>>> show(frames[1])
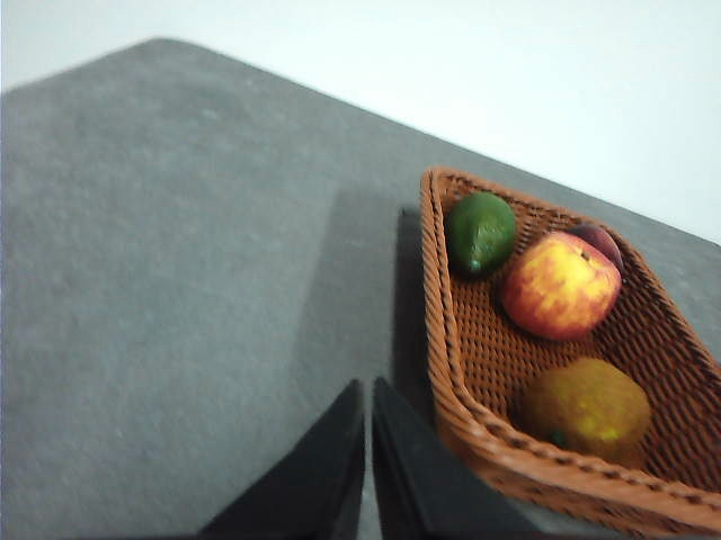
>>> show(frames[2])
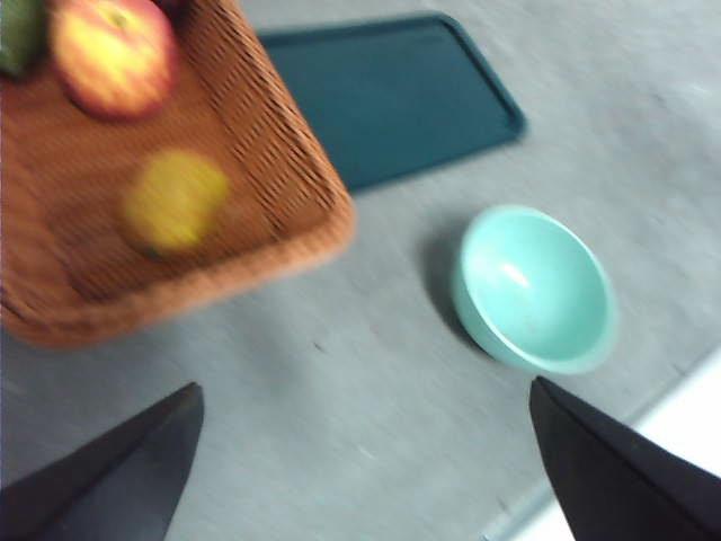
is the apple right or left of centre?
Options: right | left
left
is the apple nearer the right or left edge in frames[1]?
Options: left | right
right
